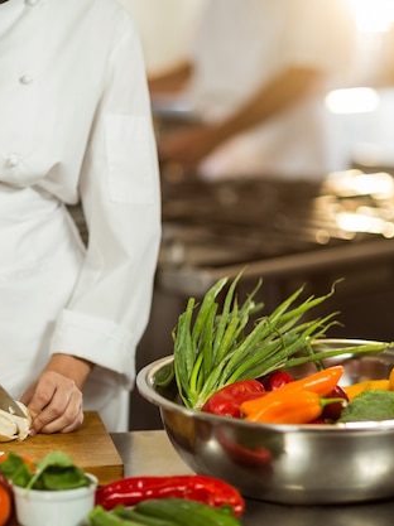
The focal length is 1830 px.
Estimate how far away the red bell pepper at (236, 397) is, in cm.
198.4
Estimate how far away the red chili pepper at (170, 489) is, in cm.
186.3
